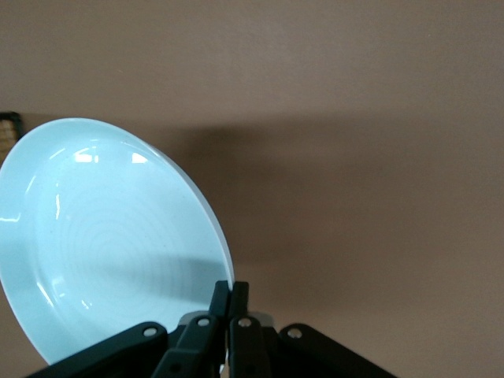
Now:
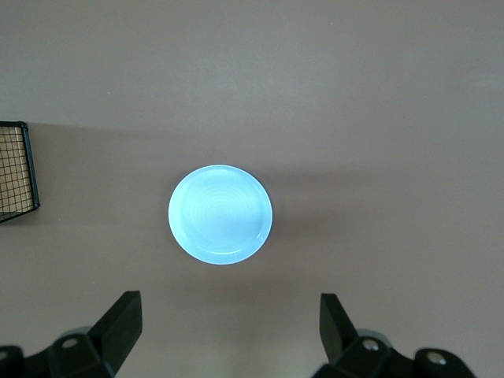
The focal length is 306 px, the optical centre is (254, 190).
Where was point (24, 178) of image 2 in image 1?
hidden
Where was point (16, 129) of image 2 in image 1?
[8, 123]
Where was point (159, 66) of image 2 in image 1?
[186, 31]
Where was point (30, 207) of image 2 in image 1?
hidden
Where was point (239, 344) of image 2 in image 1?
hidden
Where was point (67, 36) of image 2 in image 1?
out of view
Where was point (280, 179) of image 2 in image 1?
[348, 181]
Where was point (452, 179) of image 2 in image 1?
out of view
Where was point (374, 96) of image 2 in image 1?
[489, 65]
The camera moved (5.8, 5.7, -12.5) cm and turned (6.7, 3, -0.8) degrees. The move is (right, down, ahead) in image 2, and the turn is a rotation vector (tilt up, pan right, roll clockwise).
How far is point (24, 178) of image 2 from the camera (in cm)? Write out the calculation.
In image 1: hidden, so can't triangulate
Estimated depth ≈ 53.7 cm
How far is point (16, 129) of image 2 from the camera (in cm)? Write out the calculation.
In image 1: (8, 123)
Lens distortion: small
Without the rotation = (8, 123) rotated by (-6.7, -3, 0.8) degrees = (-14, 154)
Disparity in x = -14 - 16 = -30 px
Pixels from centre = -14 - 254 = -268 px
Depth = (focal length × move right - pixels from centre × move ahead) / disparity = (306 × 5.8 - (-268) × (-12.5)) / (-30) = (1774.8 - 3350) / (-30) = -1575.2 / (-30) = 52.5 cm
